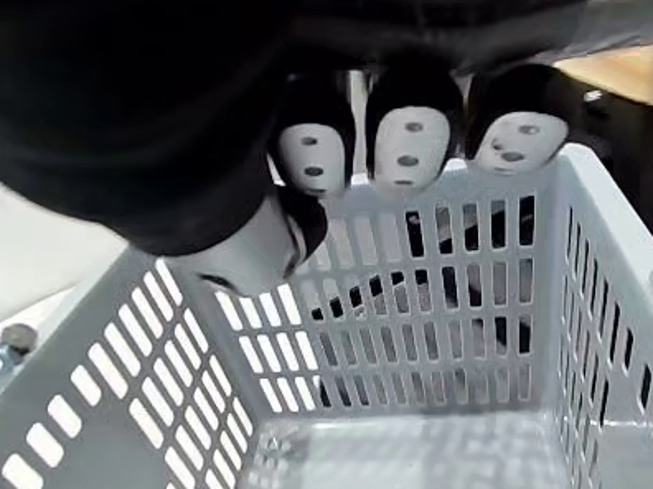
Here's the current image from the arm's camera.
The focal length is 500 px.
less depth (pixel 108,284 vs pixel 444,428): pixel 108,284
less depth (pixel 635,262 vs pixel 192,453): pixel 635,262
less depth (pixel 386,211 vs pixel 536,17): pixel 536,17
